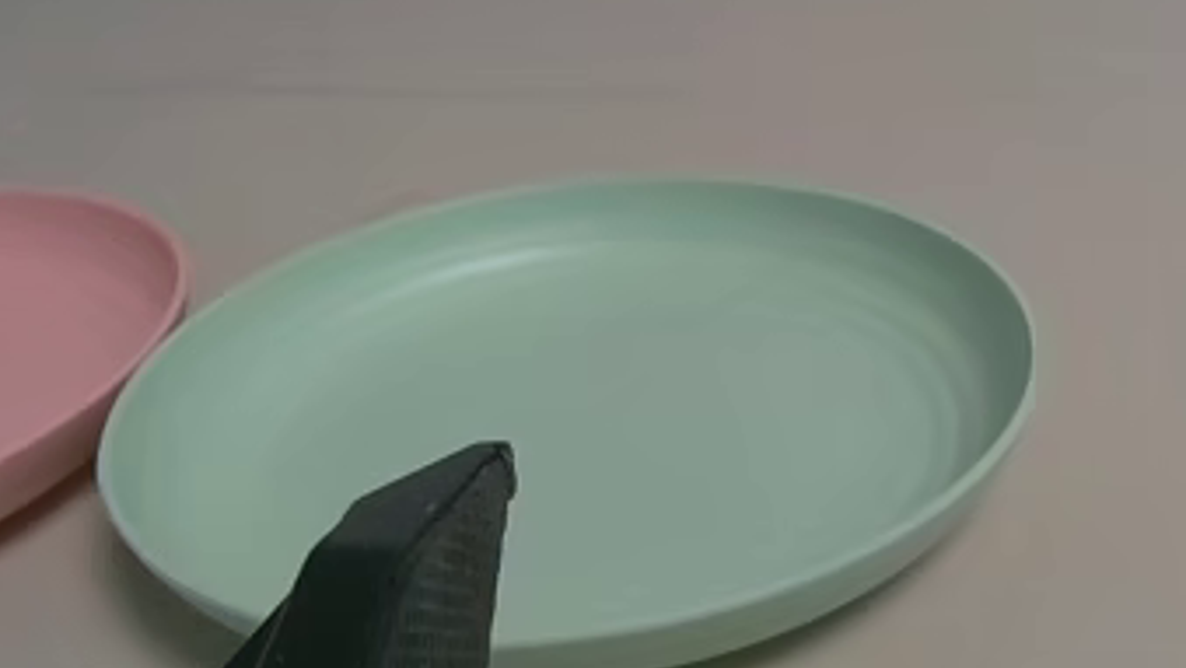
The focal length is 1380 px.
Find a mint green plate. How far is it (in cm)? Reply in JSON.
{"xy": [753, 389], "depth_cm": 32.2}
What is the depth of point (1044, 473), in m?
0.292
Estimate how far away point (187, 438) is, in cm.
29.1
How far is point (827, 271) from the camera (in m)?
0.361
